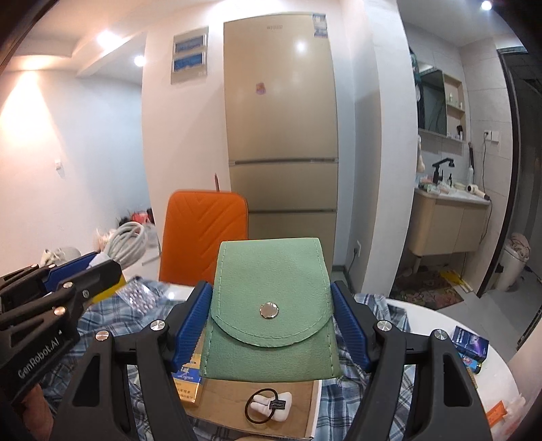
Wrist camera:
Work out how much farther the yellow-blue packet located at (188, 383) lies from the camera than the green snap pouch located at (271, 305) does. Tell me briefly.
Close to 10.6 centimeters.
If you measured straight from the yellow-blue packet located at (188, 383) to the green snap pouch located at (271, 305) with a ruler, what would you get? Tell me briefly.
My estimate is 23.4 centimeters.
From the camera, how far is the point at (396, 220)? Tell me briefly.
Its depth is about 103.7 centimeters.
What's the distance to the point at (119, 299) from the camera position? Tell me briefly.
The point at (119, 299) sits about 34.3 centimeters away.
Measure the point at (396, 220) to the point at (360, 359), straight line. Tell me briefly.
The distance is about 119.0 centimeters.
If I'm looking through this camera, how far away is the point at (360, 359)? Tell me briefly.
6.5 centimeters.
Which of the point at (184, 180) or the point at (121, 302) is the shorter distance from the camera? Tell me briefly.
Going with the point at (121, 302).
